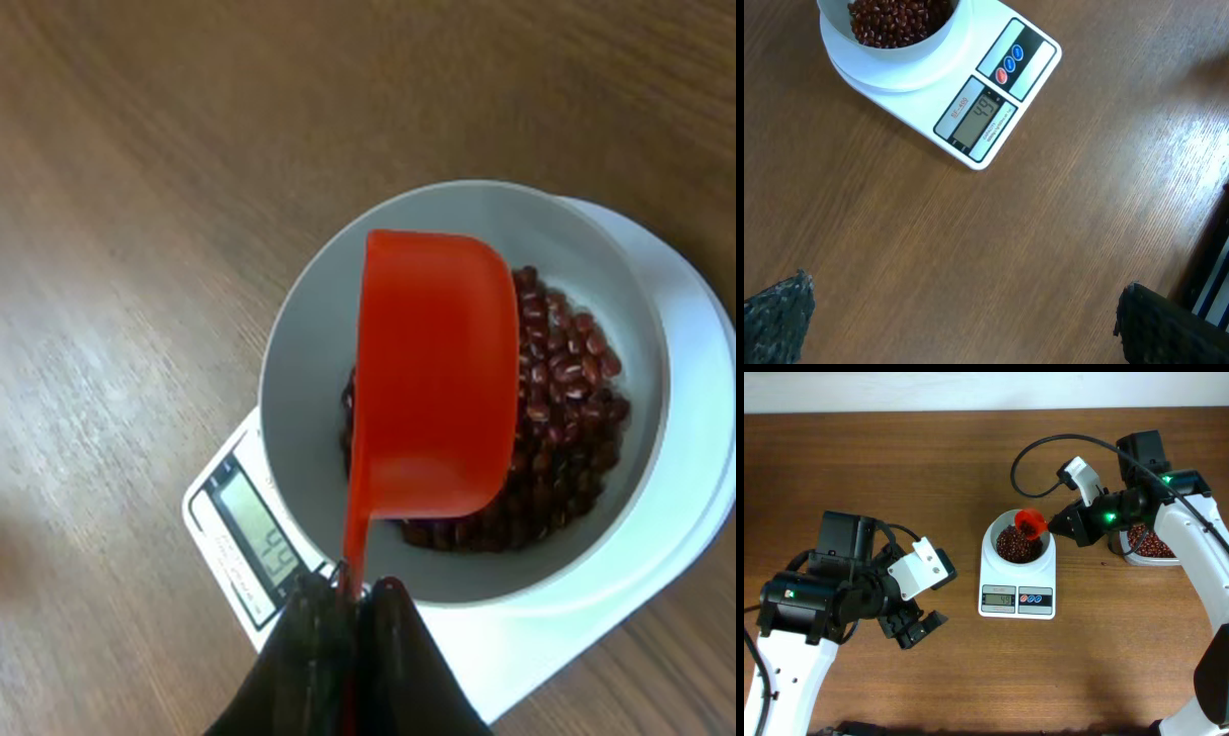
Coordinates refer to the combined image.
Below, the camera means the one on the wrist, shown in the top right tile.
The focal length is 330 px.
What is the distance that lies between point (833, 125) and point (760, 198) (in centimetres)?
10.2

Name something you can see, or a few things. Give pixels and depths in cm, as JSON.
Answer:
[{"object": "scale", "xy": [990, 101], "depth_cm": 31.8}]

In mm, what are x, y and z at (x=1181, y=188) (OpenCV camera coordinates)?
(195, 7, 336)

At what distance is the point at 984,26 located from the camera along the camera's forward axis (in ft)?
1.056

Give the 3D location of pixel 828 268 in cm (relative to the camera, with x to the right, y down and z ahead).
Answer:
(-15.3, 8.4, 30.9)

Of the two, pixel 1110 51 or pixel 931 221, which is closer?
pixel 931 221

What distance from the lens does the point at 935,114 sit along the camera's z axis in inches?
12.18

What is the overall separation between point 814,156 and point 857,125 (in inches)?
2.05

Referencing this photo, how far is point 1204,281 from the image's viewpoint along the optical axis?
31.0cm

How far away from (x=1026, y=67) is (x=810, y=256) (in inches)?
11.05

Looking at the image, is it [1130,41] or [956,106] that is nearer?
[956,106]

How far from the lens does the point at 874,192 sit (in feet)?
1.049

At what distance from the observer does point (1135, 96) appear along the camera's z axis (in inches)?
13.61

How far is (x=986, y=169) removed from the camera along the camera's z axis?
1.077ft

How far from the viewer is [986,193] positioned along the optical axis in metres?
0.325

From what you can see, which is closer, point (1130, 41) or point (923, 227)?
point (923, 227)

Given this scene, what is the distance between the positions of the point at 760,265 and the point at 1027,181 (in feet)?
0.896

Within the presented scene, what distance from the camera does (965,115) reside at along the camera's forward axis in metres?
0.314
